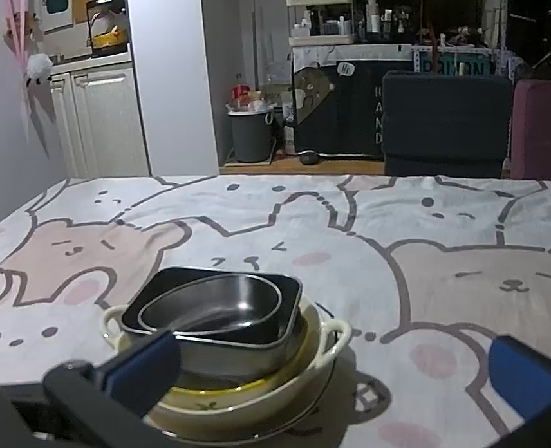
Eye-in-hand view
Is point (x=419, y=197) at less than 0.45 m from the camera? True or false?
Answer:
False.
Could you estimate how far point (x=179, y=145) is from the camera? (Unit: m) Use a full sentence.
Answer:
In camera coordinates, point (x=179, y=145) has a depth of 2.62 m.
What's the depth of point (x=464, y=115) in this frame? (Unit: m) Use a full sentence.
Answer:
The estimated depth of point (x=464, y=115) from the camera is 1.32 m.
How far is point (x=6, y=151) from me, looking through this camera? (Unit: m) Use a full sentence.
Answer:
Looking through the camera, point (x=6, y=151) is about 1.23 m away.
